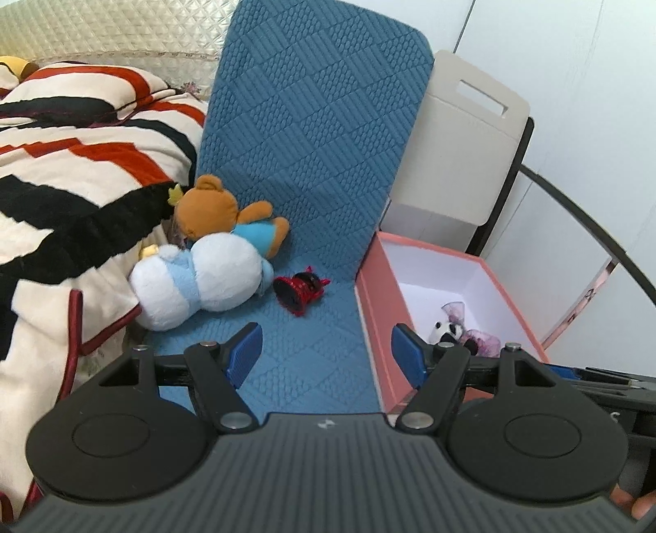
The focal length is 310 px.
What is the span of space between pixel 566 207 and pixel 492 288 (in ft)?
0.890

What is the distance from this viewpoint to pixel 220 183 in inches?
18.19

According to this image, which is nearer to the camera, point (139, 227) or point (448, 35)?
point (139, 227)

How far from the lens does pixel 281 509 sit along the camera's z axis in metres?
0.037

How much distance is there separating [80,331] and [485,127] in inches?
29.71

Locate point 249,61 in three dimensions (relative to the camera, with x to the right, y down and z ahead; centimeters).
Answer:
(-13.7, -33.2, 41.3)

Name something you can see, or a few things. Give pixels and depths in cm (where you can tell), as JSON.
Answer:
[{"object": "blue quilted mat", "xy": [303, 163], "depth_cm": 51.4}, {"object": "cream quilted headboard", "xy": [102, 29]}, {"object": "striped blanket", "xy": [61, 172]}, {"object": "brown teddy bear", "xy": [221, 213], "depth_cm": 47.5}]

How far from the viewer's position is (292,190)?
0.541 metres

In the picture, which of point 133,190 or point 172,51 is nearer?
point 133,190

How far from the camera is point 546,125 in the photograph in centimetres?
61.2

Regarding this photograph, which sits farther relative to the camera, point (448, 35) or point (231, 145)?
point (448, 35)

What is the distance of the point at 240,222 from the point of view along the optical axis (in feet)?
1.693

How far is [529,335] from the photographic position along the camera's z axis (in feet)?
1.594

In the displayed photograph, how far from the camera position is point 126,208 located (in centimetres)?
37.9

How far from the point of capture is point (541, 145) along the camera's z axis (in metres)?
0.630

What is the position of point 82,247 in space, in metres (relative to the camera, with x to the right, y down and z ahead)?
(-0.303, -0.019, 0.282)

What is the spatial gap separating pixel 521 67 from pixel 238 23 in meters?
0.838

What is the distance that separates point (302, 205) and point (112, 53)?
99.1 centimetres
